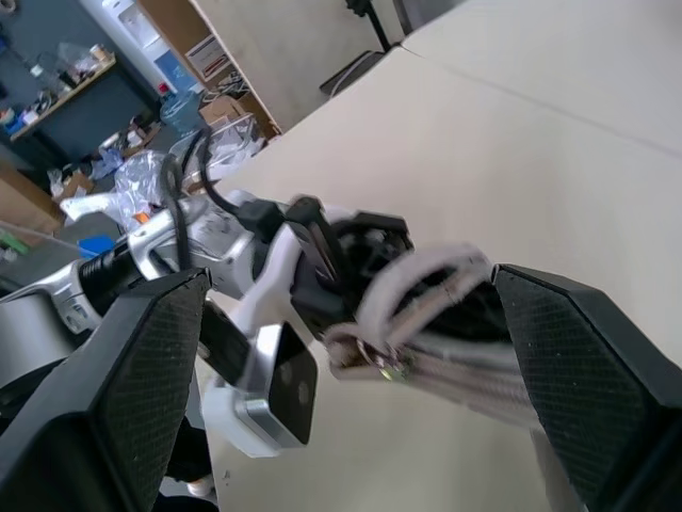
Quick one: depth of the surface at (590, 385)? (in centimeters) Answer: 6.7 cm
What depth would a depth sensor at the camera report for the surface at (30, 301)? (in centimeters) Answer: 28.6 cm
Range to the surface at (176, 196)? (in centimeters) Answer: 24.9 cm
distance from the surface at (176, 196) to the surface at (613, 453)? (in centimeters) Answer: 24.0 cm
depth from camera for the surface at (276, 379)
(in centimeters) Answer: 16.0 cm
